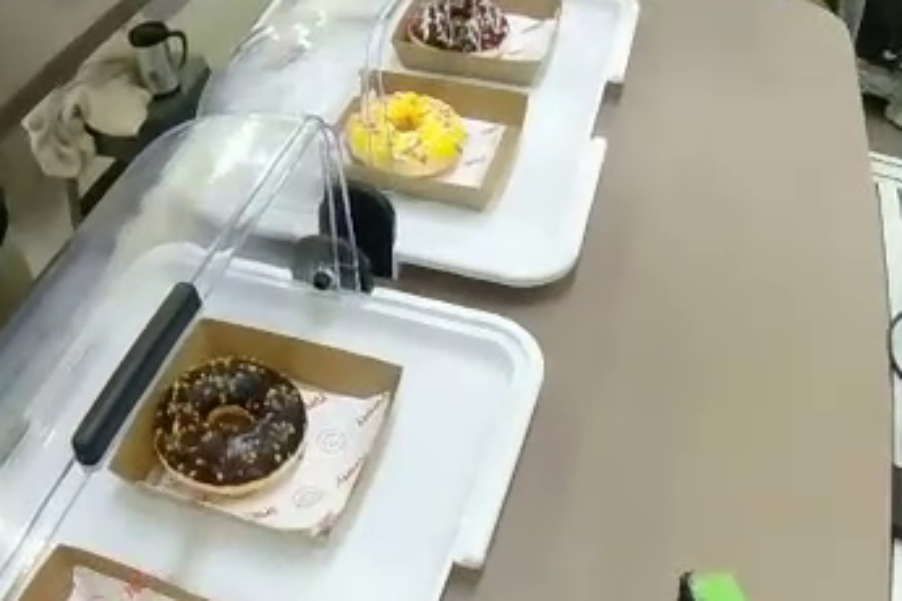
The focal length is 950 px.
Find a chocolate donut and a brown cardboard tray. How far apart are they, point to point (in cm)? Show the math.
Chocolate donut: pixel (233, 419), depth: about 56.6 cm
Brown cardboard tray: pixel (495, 105), depth: about 79.9 cm
Gap in the image plane: about 32.7 cm
Depth gap = 79.9 - 56.6 = 23.3 cm
Distance = sqrt(gap in the image plane^2 + depth gap^2) = sqrt(32.7^2 + 23.3^2) = 40.2 cm
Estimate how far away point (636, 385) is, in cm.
61.2
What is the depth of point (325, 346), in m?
0.59
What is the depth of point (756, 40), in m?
0.92
